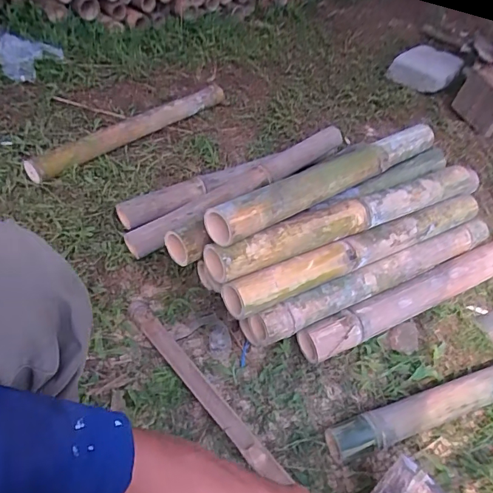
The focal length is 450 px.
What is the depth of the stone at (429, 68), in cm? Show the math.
Endpoints: (395, 57), (452, 81)
Real size ≈ 22.6 cm
Apparent size = √((452 − 395)² + (81 − 57)²) = 62 px
Depth = focal length × real size ÷ apparent size = 450 × 22.6 ÷ 62 = 164.0 cm
